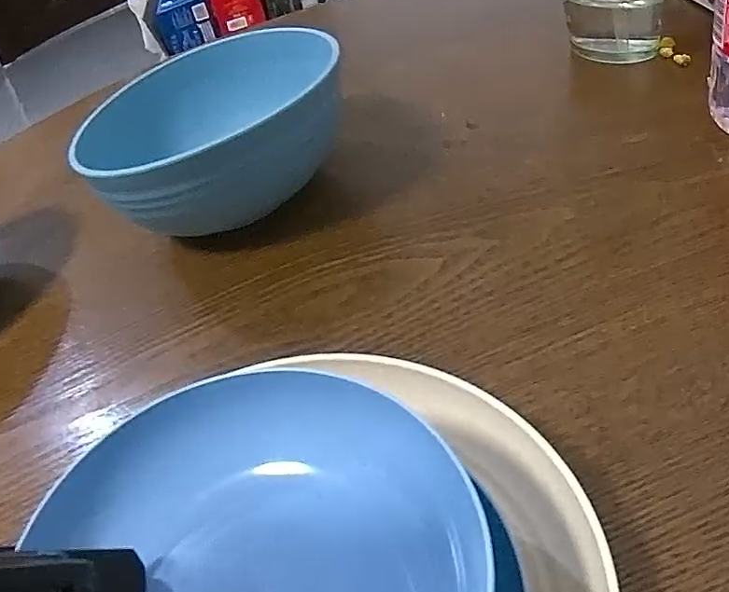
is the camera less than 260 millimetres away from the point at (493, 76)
no
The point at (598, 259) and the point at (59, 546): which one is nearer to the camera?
point at (59, 546)
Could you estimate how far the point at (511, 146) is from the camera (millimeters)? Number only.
368
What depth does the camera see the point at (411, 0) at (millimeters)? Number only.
591
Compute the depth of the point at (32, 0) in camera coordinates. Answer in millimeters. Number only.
3953
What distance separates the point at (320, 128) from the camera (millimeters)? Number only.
328
